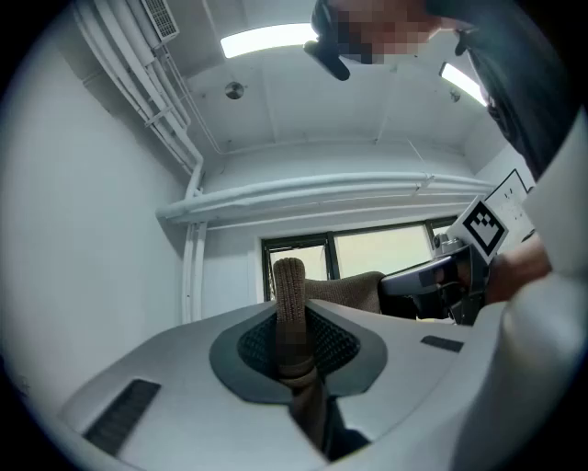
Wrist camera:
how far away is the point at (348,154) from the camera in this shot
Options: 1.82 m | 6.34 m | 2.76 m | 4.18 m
1.82 m
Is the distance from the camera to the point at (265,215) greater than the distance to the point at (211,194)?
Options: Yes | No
Yes
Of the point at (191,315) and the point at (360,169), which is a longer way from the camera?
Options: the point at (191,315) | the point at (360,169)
the point at (360,169)
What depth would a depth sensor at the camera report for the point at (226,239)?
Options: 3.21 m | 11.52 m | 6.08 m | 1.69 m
1.69 m
